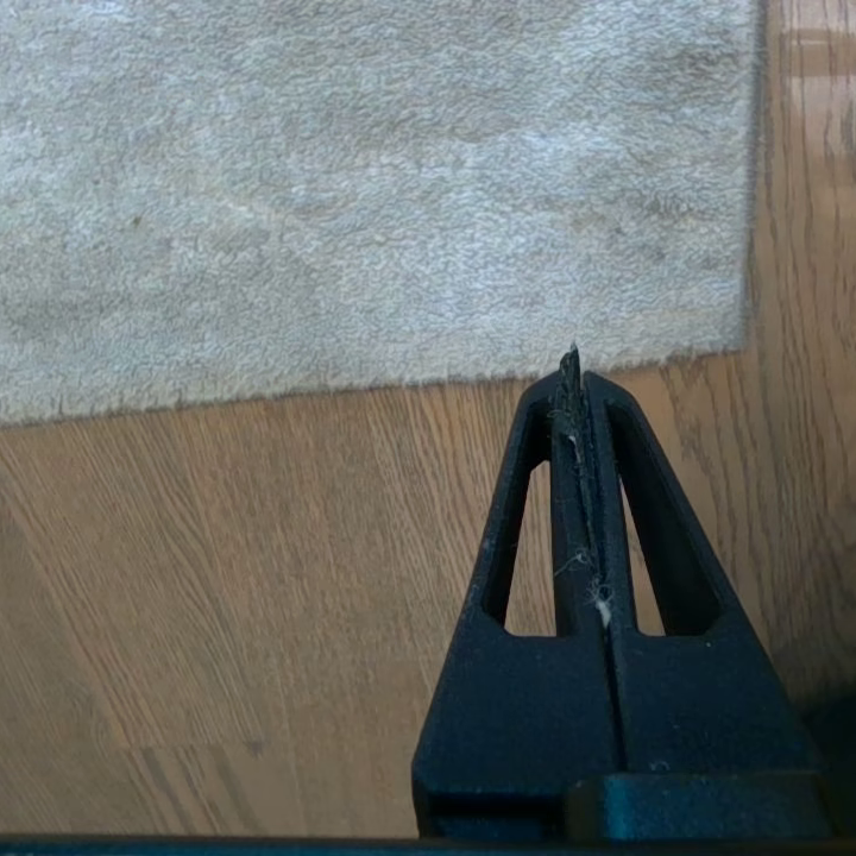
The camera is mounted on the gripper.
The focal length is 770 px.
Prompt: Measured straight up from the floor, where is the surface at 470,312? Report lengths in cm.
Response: 2 cm

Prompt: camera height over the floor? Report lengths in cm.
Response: 45 cm

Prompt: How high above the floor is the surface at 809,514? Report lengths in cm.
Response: 0 cm

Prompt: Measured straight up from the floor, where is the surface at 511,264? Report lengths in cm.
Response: 2 cm

